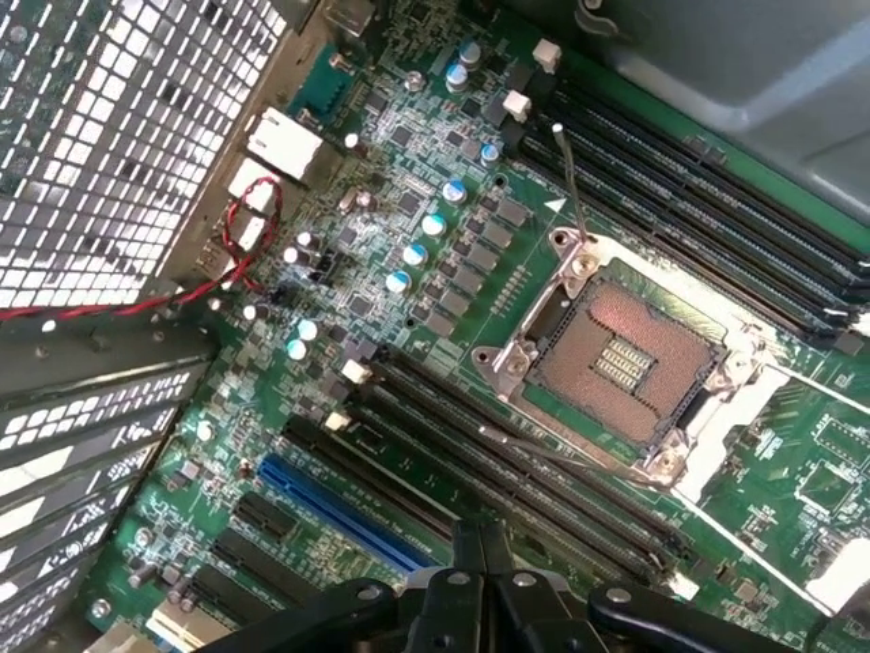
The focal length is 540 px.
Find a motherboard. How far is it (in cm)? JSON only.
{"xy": [647, 329], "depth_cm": 20.9}
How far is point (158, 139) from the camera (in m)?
0.155
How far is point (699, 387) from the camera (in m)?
0.207
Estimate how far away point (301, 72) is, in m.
0.200
